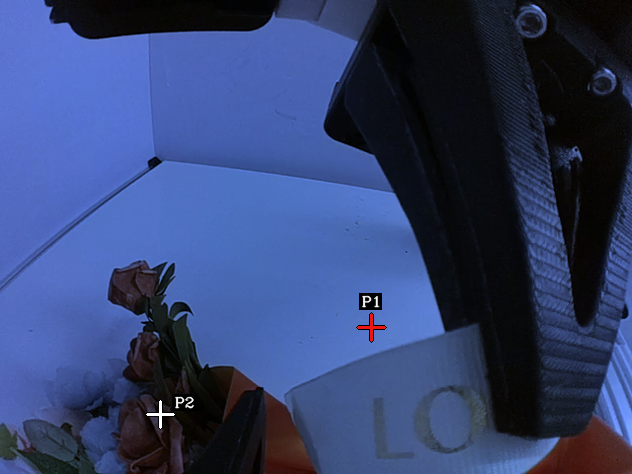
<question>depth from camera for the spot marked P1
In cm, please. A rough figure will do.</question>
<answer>approximately 33 cm</answer>
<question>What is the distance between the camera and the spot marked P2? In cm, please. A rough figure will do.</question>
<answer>approximately 14 cm</answer>
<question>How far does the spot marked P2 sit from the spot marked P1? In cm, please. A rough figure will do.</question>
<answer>approximately 23 cm</answer>
